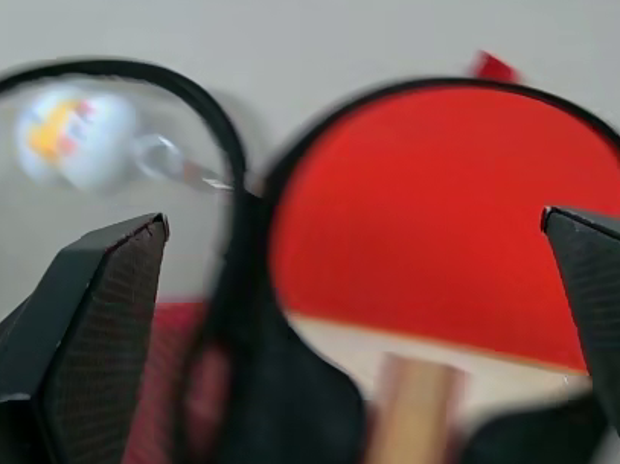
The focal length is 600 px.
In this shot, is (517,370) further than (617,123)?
No

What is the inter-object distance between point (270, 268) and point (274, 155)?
8.1 centimetres

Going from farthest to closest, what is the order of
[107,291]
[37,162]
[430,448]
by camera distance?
[37,162]
[430,448]
[107,291]

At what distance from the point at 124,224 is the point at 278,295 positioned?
0.560ft

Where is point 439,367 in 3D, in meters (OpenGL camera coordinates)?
(0.051, -0.053, -0.244)

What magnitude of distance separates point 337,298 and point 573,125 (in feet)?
0.49

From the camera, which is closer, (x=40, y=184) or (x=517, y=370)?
(x=517, y=370)

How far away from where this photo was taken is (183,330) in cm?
26.6

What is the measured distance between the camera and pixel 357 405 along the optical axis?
0.24 metres

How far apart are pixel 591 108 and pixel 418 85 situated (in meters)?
0.10

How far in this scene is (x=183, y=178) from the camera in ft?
1.07

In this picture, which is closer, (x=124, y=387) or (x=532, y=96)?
(x=124, y=387)

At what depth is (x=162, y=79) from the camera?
353 mm

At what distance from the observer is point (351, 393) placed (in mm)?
242

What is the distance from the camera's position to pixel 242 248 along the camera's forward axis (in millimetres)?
280

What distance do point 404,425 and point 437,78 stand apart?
7.55 inches

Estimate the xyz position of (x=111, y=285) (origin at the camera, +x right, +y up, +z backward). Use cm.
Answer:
(-2.6, -0.7, -7.9)

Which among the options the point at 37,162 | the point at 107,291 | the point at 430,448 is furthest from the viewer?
the point at 37,162

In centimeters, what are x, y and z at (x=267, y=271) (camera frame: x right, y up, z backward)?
(-1.9, -1.8, -27.4)

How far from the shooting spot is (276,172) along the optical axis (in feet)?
1.00

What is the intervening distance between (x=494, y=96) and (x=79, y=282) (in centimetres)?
28.5

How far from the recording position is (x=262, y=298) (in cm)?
26.8

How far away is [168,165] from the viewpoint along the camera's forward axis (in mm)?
334
